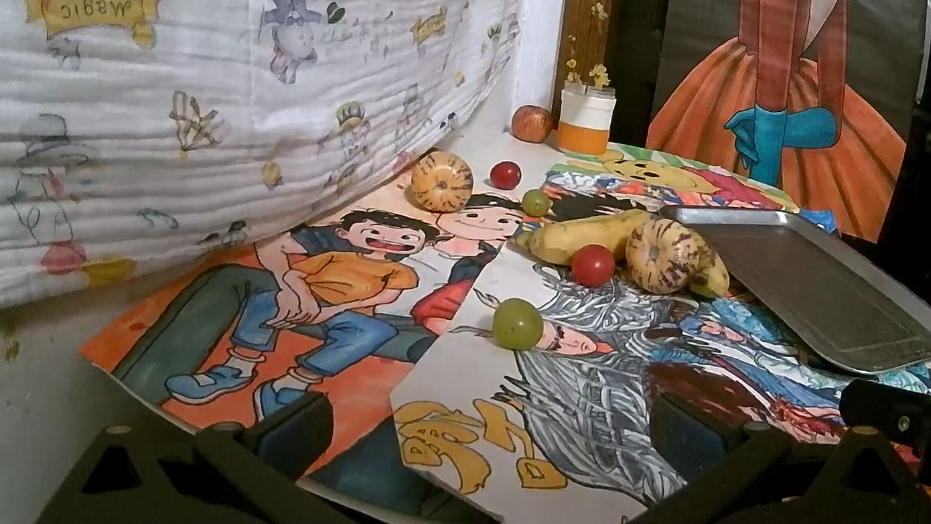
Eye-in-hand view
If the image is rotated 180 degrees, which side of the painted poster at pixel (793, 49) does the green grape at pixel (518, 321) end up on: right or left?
right

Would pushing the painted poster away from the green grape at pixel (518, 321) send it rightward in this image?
yes

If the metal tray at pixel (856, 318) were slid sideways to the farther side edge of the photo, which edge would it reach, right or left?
left

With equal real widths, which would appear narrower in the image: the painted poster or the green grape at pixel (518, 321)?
the painted poster

